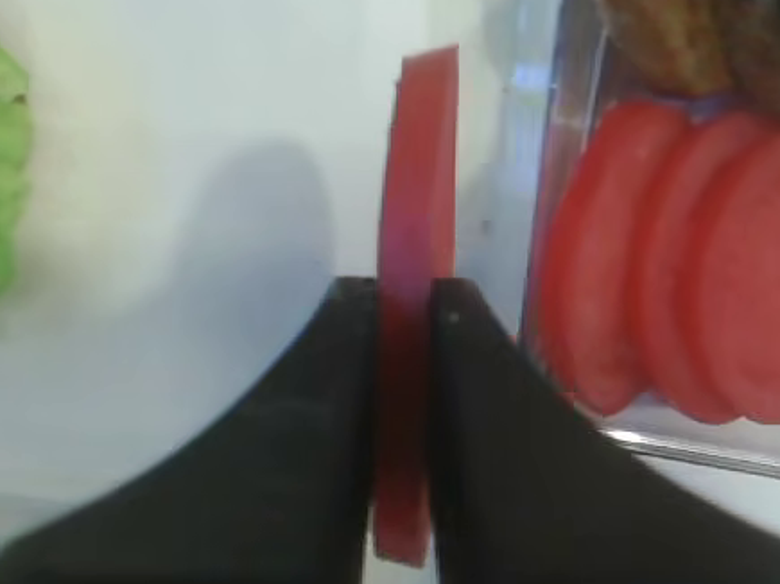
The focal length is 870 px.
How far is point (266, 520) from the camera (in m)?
0.061
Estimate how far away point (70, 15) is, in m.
0.253
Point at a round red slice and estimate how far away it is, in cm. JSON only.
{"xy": [418, 194], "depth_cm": 11.6}
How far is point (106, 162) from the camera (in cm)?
25.8
